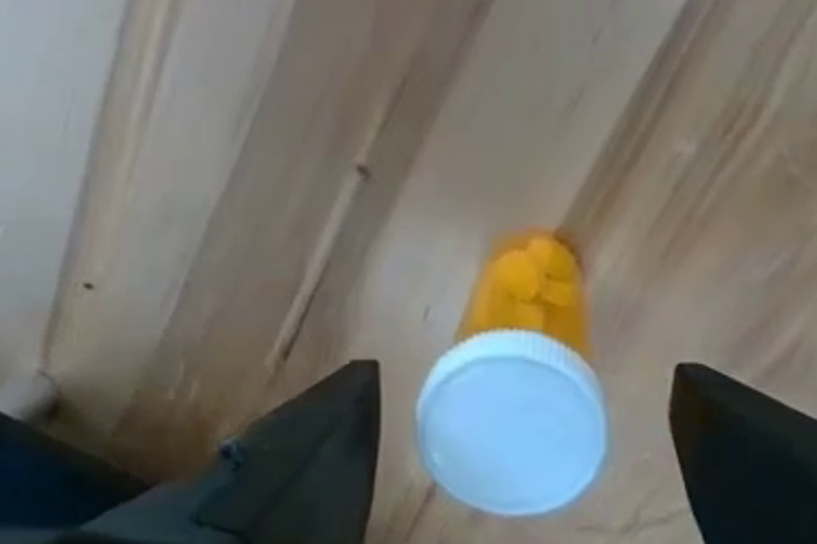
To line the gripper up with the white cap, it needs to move 0.5 cm left.
